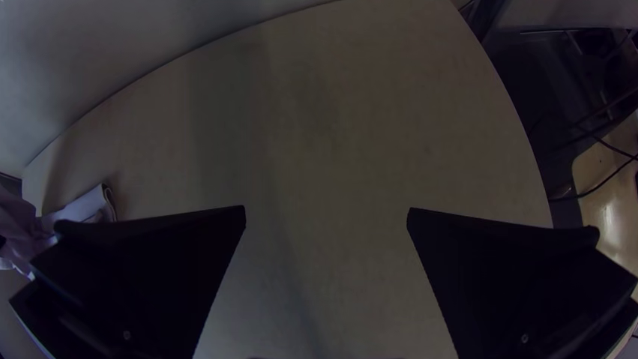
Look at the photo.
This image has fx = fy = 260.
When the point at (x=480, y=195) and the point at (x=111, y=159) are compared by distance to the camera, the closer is the point at (x=480, y=195).
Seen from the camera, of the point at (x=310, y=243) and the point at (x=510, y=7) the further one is the point at (x=510, y=7).
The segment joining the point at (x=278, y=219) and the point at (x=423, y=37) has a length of 287 mm.
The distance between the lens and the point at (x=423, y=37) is 279 mm.
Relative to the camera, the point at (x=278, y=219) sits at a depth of 269 mm.
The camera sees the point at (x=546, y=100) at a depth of 576 mm.
